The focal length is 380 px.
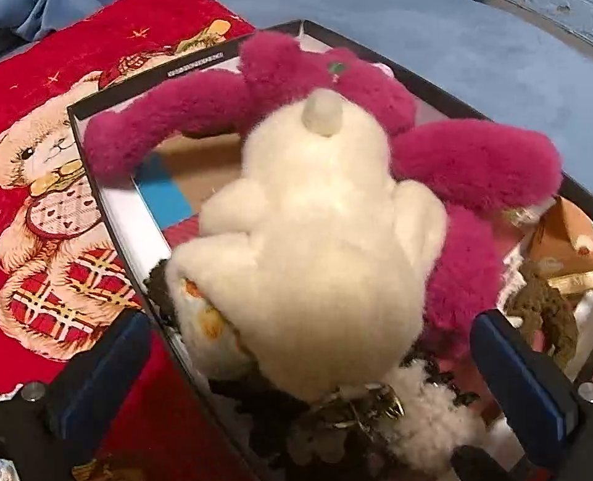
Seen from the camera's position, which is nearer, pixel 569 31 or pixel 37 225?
pixel 37 225

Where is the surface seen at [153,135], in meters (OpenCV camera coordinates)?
(-0.075, -0.054, 0.183)

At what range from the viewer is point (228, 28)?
0.354 metres

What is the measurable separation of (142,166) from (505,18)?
0.577 metres

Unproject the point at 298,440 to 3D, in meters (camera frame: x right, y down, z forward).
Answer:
(0.000, 0.063, 0.106)

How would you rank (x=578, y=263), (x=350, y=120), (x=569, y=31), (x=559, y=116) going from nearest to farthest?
(x=350, y=120)
(x=578, y=263)
(x=559, y=116)
(x=569, y=31)

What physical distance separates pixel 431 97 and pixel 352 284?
192 millimetres

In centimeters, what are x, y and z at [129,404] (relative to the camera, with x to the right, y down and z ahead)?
(-7.3, 7.3, 14.3)

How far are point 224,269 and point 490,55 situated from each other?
424 millimetres

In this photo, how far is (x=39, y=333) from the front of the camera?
0.158 meters

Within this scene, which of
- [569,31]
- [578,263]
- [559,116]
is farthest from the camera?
[569,31]

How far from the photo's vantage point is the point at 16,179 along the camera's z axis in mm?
233

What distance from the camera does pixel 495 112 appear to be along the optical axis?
0.287m

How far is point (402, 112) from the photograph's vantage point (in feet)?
0.548

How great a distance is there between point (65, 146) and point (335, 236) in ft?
0.857

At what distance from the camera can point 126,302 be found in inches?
6.82

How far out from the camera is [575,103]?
0.305 metres

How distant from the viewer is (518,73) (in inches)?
13.26

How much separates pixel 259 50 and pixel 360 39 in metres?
0.291

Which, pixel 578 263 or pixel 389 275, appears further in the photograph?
pixel 578 263

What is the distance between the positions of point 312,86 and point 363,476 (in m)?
0.146

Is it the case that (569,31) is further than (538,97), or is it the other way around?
(569,31)

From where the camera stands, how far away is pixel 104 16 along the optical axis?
1.342ft
